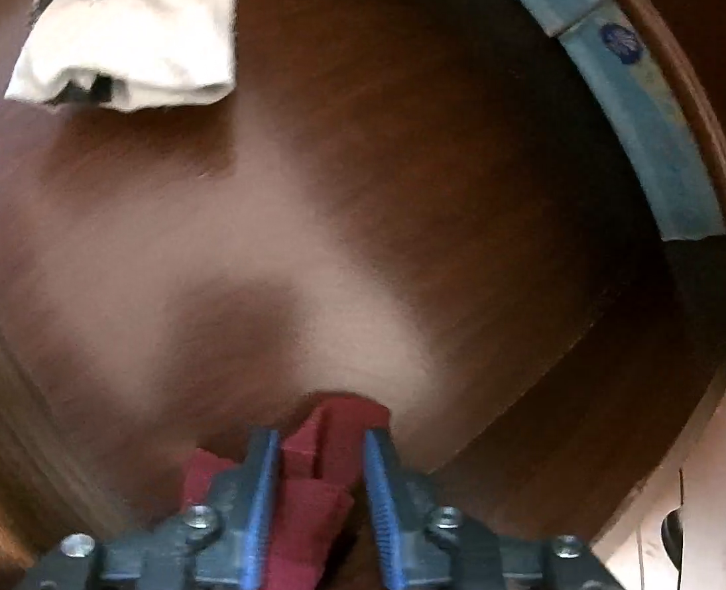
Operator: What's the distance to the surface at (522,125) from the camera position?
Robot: 6.5 inches.
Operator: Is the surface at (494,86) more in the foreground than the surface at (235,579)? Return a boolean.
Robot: False
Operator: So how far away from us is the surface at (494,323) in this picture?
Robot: 6.2 inches.
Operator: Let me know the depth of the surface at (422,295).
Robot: 5.9 inches.
